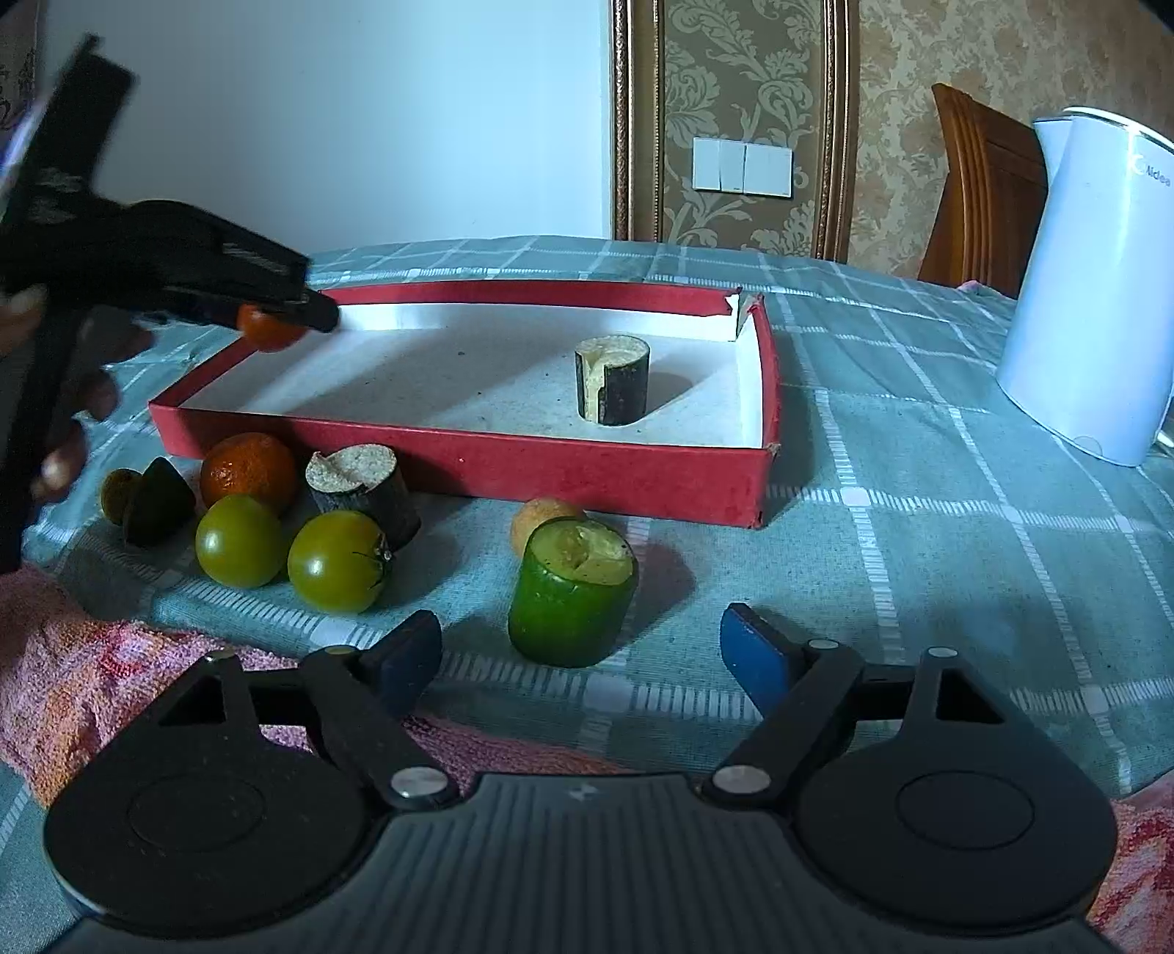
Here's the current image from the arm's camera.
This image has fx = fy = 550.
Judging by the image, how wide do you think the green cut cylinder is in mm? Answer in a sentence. I'd say 31 mm.
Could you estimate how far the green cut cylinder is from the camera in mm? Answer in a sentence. The green cut cylinder sits about 144 mm away.
